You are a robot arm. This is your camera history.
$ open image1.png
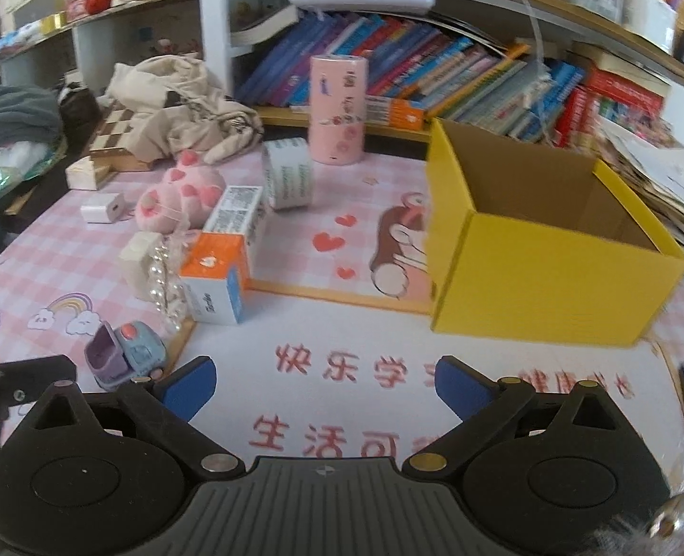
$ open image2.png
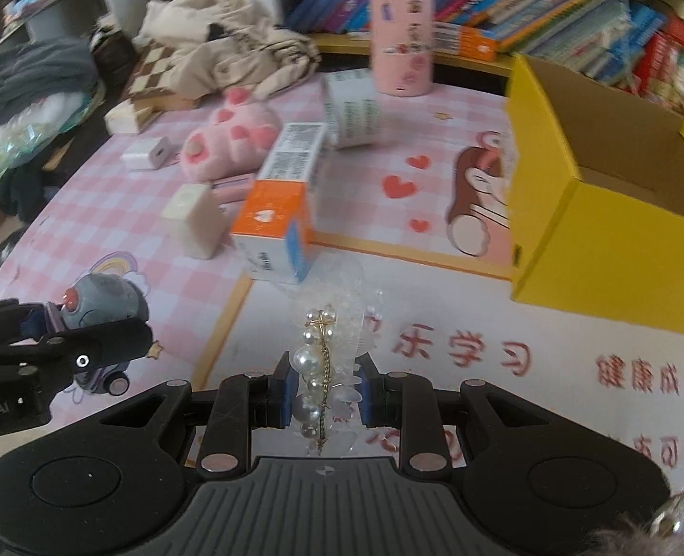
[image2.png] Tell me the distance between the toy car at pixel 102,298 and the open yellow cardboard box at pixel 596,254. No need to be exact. 274 mm
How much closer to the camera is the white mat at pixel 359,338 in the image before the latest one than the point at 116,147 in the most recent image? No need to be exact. 144 mm
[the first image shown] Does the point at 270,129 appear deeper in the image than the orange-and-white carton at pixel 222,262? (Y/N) Y
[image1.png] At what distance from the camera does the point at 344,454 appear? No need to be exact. 211 mm
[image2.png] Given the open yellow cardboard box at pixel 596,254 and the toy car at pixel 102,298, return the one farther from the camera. the open yellow cardboard box
